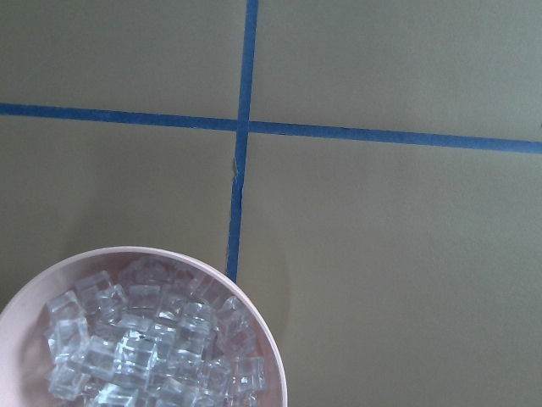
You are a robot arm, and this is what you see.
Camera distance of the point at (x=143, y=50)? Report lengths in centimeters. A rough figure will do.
34cm.
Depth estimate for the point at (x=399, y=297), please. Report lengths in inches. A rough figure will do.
14in.
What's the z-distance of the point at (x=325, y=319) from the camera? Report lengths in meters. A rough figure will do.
0.35m.
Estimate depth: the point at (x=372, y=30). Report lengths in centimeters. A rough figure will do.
34cm.
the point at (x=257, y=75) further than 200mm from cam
Yes.
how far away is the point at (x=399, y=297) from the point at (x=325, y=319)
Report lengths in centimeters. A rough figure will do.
7cm.
